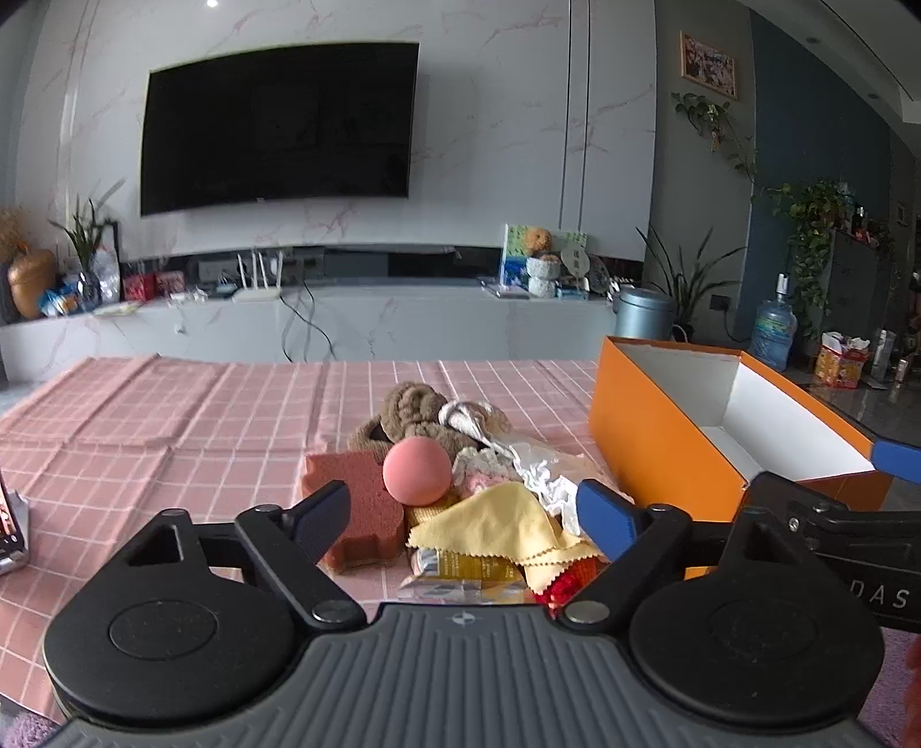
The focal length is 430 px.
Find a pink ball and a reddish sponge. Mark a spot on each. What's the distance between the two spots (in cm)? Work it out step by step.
Pink ball: pixel (415, 469), depth ≈ 30.4 cm
Reddish sponge: pixel (362, 505), depth ≈ 30.8 cm
Offset in the image plane ≈ 5.0 cm
Depth offset = 30.8 − 30.4 = 0.4 cm
Distance = √(offset in the image plane² + depth offset²) = √(5.0² + 0.4²) = 5.0 cm
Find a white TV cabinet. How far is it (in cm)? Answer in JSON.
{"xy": [346, 321], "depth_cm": 158.6}
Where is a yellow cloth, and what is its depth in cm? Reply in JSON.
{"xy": [505, 527], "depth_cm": 27.9}
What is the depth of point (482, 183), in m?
1.696
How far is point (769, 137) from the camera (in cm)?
175.5
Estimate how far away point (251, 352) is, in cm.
155.7
